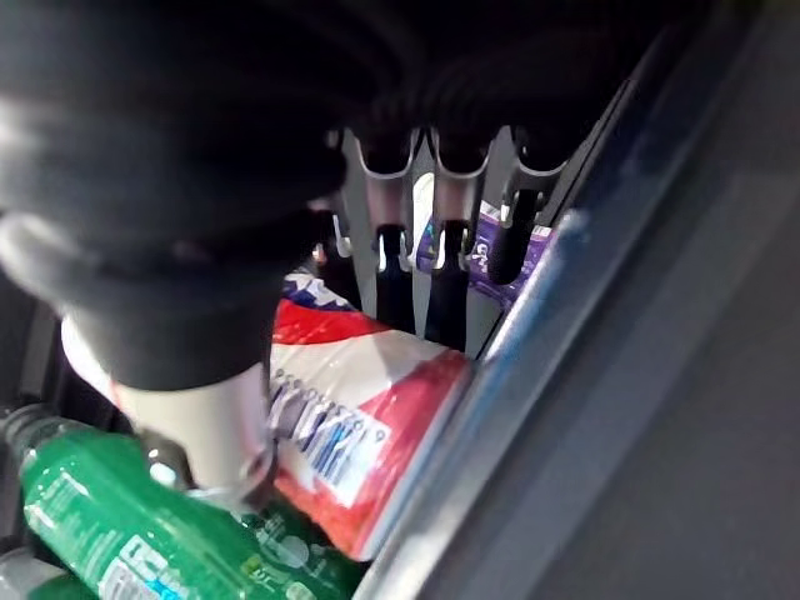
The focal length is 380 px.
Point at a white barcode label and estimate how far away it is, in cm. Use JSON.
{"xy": [340, 440], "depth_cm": 9.4}
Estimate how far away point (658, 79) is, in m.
0.064
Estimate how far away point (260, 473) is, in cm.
8.8
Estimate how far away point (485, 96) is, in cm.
6.8
